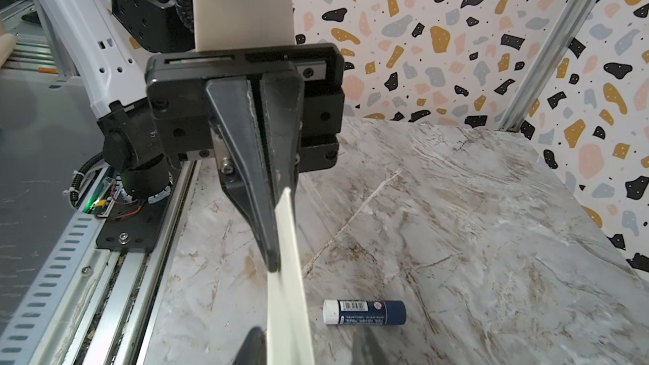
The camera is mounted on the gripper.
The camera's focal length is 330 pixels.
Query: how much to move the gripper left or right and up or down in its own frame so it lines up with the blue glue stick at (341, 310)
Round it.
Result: right: 4 cm, down: 24 cm
